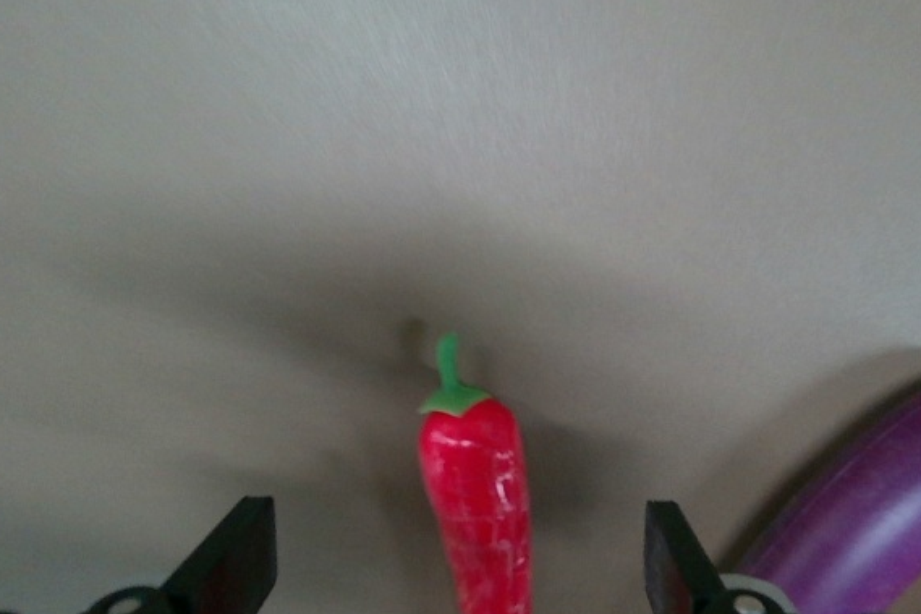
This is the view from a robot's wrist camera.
Say the move that gets the fingers lined up with the red chili pepper seen at (470, 443). Answer: right 0.1cm, up 1.2cm
In the approach direction, what's the distance between the fingertips and the red chili pepper seen at (470, 443)? Answer: about 1.8cm
